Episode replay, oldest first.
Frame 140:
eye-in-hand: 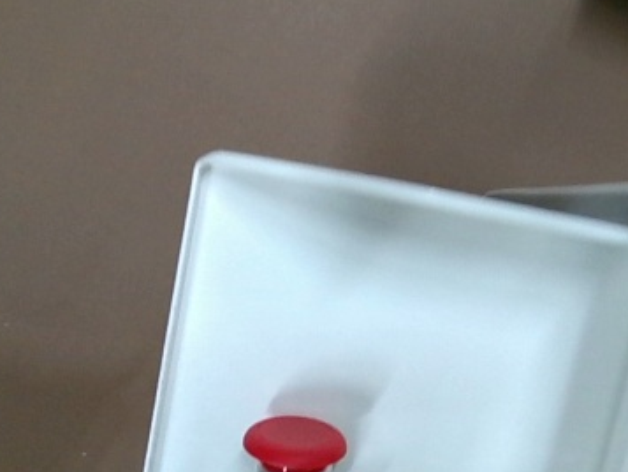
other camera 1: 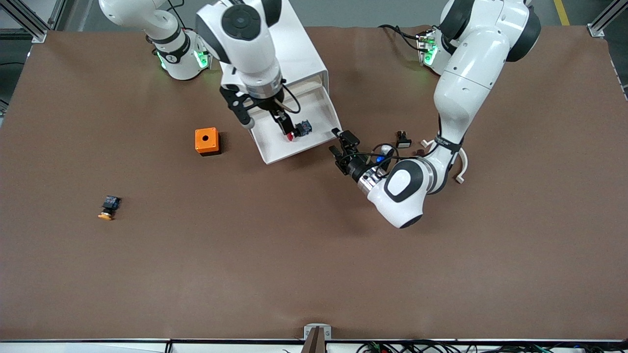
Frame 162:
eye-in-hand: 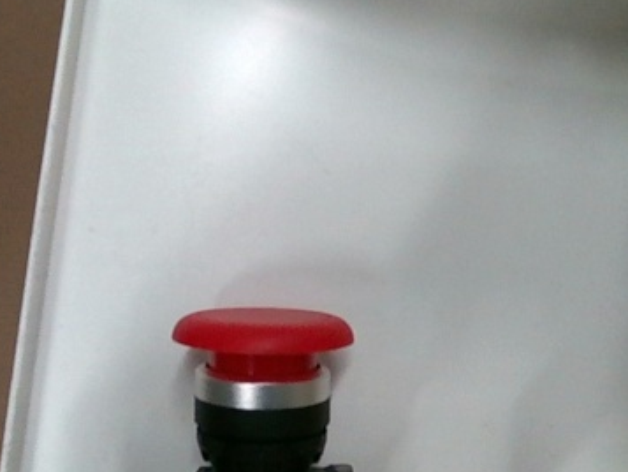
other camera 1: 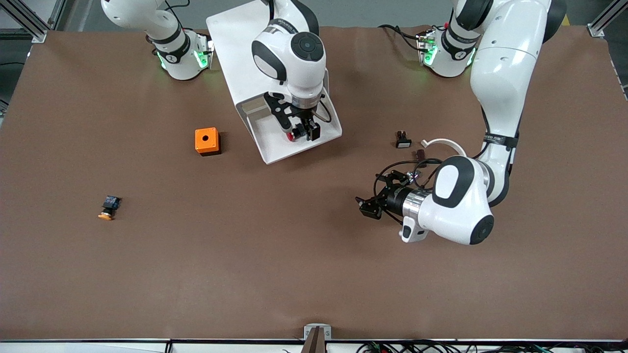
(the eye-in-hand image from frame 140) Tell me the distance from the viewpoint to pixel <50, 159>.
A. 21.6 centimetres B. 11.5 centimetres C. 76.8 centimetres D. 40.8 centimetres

D.

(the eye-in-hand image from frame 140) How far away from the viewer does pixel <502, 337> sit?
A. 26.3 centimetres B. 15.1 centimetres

A.

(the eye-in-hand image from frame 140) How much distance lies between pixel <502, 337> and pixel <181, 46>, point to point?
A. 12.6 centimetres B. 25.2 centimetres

B.

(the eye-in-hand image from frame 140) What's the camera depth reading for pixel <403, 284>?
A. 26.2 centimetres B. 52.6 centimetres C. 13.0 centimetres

A.

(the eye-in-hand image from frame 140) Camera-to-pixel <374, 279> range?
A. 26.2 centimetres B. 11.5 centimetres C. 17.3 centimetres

A.

